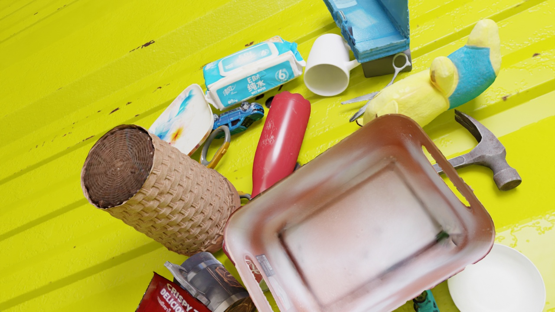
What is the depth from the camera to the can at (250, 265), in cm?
60.9
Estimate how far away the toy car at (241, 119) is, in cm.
76.6
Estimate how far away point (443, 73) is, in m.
0.549
